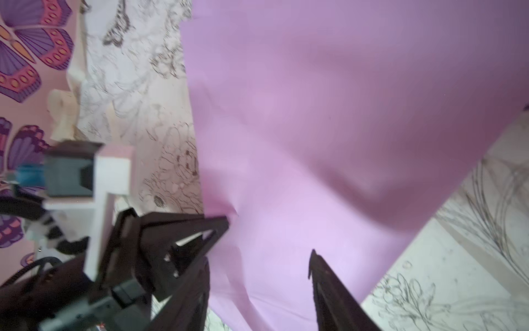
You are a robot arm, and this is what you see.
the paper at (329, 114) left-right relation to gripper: right
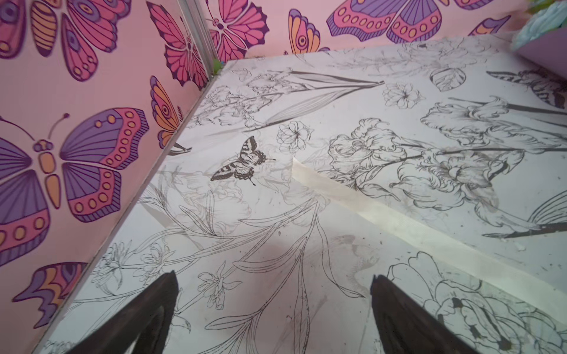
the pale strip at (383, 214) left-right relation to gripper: right
